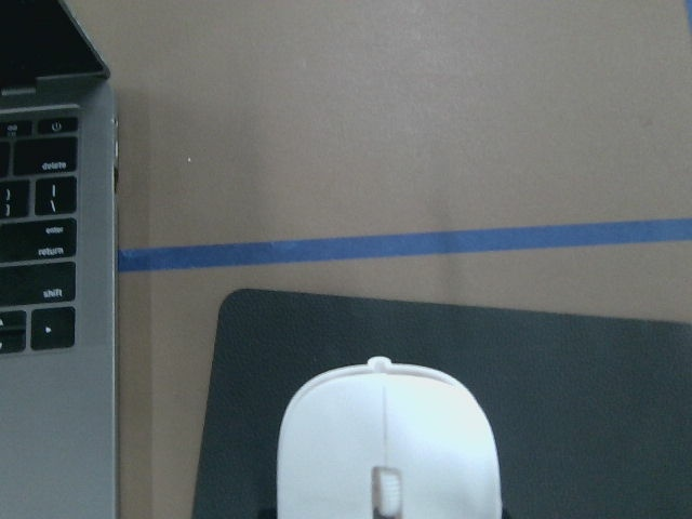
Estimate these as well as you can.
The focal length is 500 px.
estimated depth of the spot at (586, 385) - 20.7 cm
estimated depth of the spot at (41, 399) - 19.5 cm
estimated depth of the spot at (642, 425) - 20.5 cm
